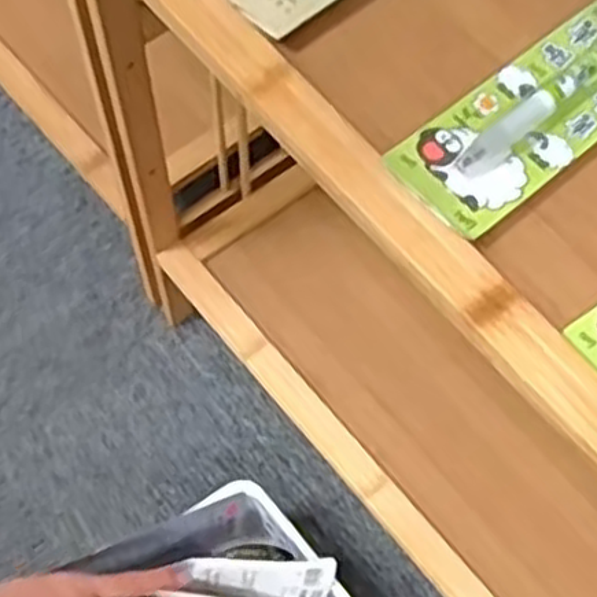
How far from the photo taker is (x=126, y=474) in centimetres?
68.6

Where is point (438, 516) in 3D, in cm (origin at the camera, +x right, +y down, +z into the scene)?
(9.0, 14.0, 56.5)

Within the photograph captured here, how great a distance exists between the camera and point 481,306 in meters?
0.323

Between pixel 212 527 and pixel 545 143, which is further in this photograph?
pixel 212 527

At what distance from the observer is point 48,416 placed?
27.81 inches

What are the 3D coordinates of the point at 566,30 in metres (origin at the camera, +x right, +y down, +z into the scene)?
(0.110, -0.108, 0.386)

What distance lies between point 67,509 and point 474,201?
17.68 inches

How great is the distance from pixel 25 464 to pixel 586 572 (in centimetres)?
42.0

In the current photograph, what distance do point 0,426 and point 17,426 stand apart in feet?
0.041

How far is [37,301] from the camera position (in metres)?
0.753

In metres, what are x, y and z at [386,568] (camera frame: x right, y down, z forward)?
(0.066, 0.203, 0.655)

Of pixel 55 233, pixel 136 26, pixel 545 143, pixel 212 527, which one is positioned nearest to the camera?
pixel 545 143

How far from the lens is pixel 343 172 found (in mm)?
347

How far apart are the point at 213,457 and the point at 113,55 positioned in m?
0.322

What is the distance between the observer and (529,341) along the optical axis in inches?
12.57

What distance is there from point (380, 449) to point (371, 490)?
30mm

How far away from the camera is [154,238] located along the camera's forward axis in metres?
0.635

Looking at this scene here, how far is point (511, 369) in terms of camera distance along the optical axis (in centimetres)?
31.6

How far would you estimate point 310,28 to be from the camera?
385mm

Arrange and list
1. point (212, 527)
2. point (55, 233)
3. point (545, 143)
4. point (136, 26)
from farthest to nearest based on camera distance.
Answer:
point (55, 233), point (212, 527), point (136, 26), point (545, 143)

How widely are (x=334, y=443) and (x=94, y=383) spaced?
0.758 feet

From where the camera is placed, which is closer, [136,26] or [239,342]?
[136,26]
